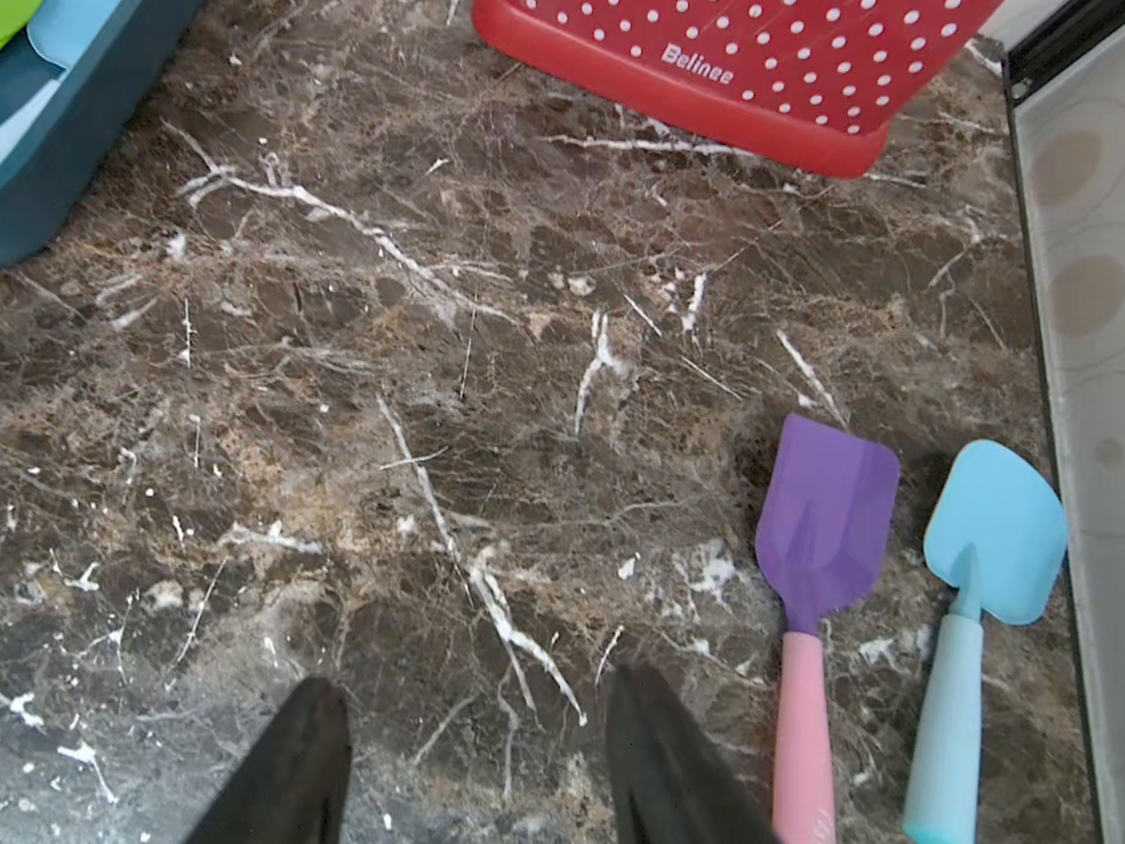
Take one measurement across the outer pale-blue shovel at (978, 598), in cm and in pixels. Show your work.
Real span ≈ 19.8 cm
Endpoints: (907, 832), (1021, 458)
Span in the image = sqrt((1021 - 907)^2 + (832 - 458)^2) = 391 px
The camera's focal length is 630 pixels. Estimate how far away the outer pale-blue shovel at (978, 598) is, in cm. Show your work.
Depth = focal length * real span / span in the image = 630 * 19.8 / 391 = 31.9 cm
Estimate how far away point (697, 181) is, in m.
0.412
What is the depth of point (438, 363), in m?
0.338
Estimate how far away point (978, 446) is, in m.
0.356
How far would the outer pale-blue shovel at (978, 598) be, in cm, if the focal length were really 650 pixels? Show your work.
Depth = focal length * real span / span in the image = 650 * 19.8 / 391 = 32.9 cm
